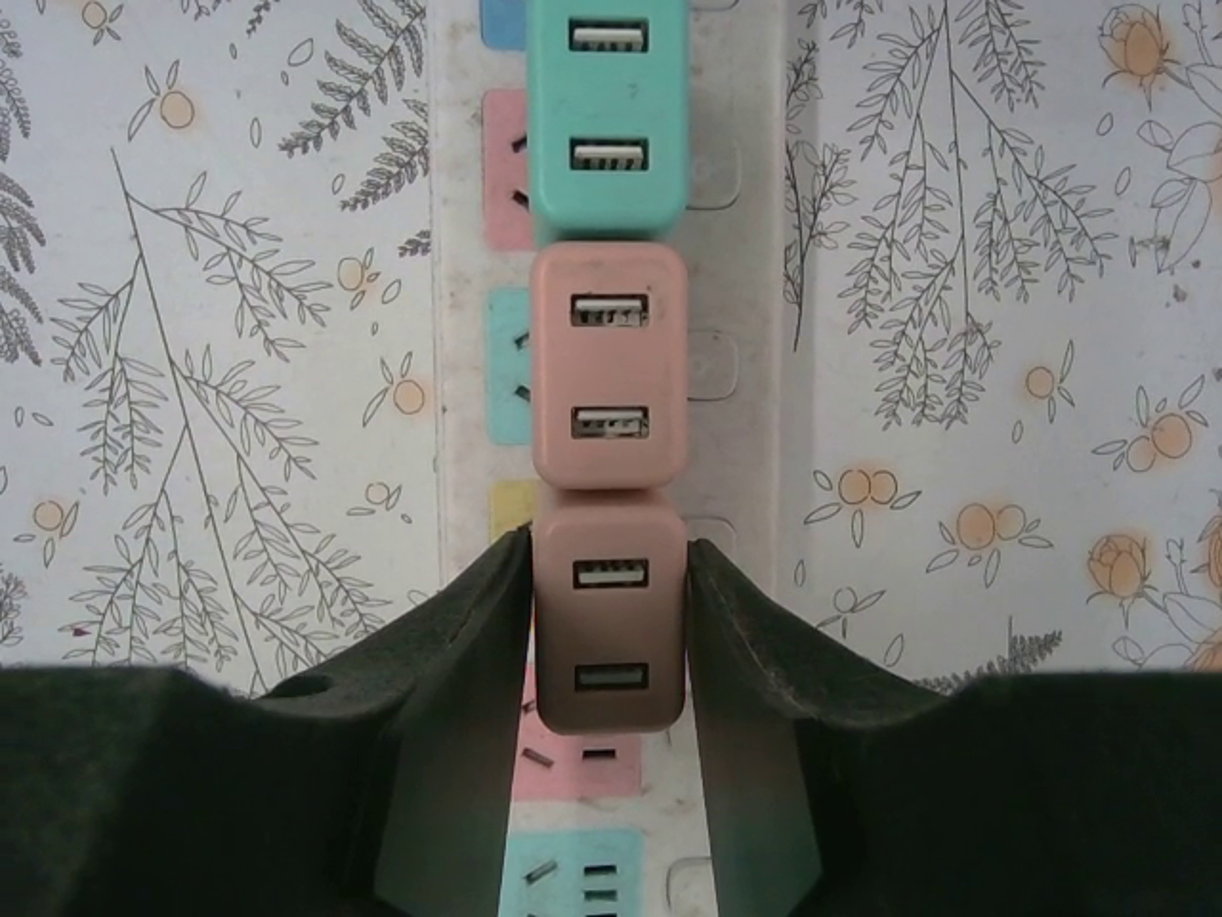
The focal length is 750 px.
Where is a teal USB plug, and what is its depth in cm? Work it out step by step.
Location: (604, 58)
Opposite edges: (529, 124), (688, 124)
Size in pixels = 688 - 529 = 159 px
Real size ≈ 2.5 cm
Depth = focal length * real size / size in pixels = 750 * 2.5 / 159 = 11.8 cm
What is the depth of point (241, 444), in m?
0.192
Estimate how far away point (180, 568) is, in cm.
19.4
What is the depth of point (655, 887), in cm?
18.0
